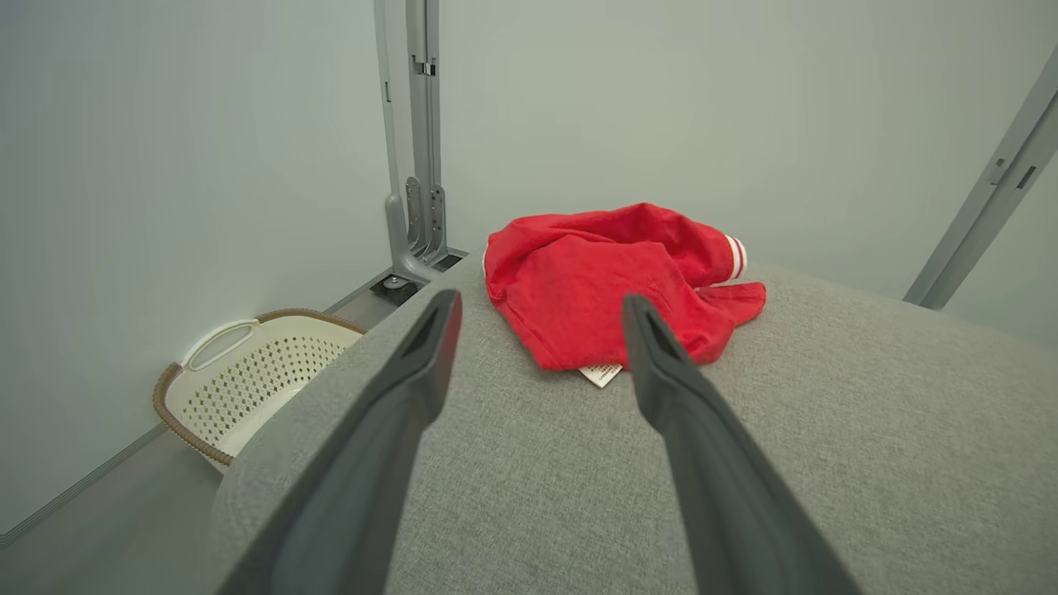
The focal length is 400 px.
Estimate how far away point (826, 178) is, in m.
0.59
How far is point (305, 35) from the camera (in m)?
0.54
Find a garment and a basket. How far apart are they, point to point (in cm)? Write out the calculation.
Garment: at (604, 280), depth ≈ 28.3 cm
Basket: at (248, 375), depth ≈ 56.8 cm
Difference across the image ≈ 47.1 cm
Depth difference = 56.8 − 28.3 = 28.5 cm
Straight-line distance = √(difference across the image² + depth difference²) = √(47.1² + 28.5²) = 55.1 cm
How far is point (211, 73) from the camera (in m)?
0.45
